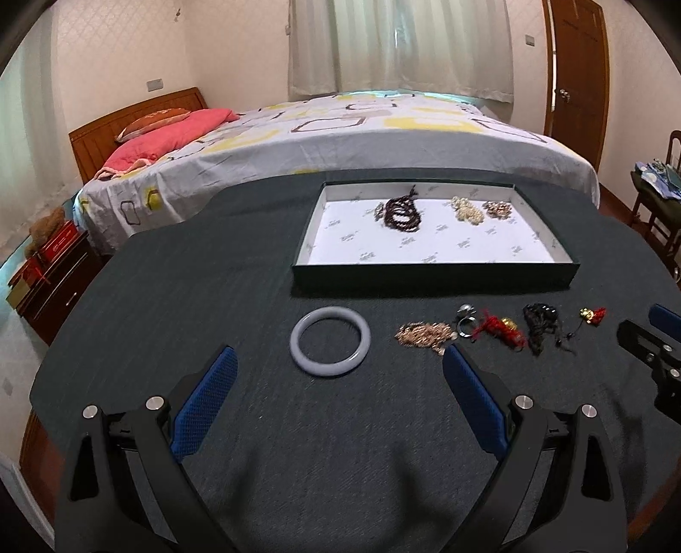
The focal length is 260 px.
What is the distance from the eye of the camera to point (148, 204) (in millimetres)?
706

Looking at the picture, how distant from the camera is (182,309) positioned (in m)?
0.275

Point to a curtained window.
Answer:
(400, 45)

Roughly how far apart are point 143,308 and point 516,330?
437mm

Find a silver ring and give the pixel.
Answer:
(466,322)

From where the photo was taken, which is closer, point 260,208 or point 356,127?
point 260,208

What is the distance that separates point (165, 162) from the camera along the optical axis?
2.401 feet

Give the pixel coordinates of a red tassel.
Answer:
(591, 316)

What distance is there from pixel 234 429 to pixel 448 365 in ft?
0.545

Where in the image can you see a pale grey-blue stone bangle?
[329,343]

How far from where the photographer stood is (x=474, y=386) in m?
0.079

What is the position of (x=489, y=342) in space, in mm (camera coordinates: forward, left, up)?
(203, -132, -59)

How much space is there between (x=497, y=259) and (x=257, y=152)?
1.971 ft

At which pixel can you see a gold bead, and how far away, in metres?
(501,331), 0.200 metres

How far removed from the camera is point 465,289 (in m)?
0.251

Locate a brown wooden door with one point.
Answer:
(576,75)

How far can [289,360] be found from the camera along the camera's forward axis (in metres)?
0.216

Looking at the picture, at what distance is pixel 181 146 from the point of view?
983 millimetres

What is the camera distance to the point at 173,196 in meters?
0.682

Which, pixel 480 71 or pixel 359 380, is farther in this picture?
pixel 480 71

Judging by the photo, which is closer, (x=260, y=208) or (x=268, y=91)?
(x=260, y=208)

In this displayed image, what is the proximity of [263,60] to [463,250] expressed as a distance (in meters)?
2.136

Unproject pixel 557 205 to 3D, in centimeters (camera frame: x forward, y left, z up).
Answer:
(39.2, -44.7, 14.6)
